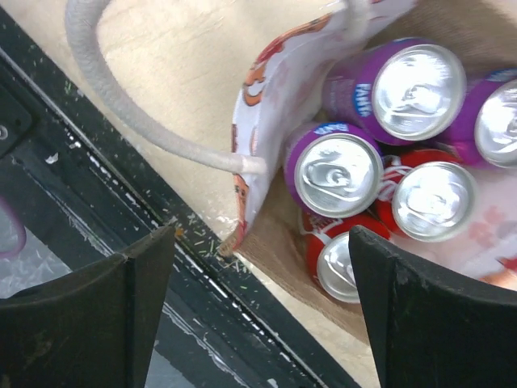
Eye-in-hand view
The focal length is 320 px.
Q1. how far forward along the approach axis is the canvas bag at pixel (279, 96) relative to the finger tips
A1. 11.4 cm.

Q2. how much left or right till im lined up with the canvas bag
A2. 1.2 cm to the right.

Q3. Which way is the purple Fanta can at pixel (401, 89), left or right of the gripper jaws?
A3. Right.

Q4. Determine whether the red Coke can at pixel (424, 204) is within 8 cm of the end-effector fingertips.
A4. No.

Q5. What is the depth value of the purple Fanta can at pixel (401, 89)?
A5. 18.5 cm.

